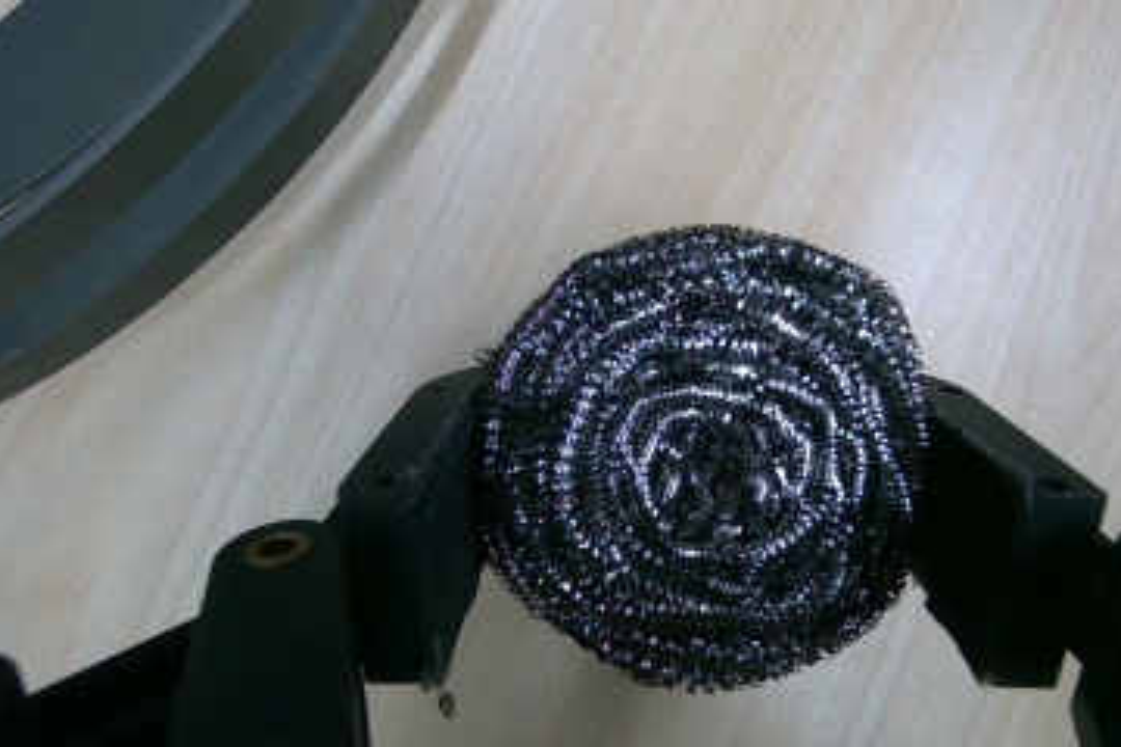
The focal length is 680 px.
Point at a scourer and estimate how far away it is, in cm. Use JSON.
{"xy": [705, 396], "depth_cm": 8.1}
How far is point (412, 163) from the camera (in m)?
0.144
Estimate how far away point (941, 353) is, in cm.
14.7
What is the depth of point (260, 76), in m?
0.118
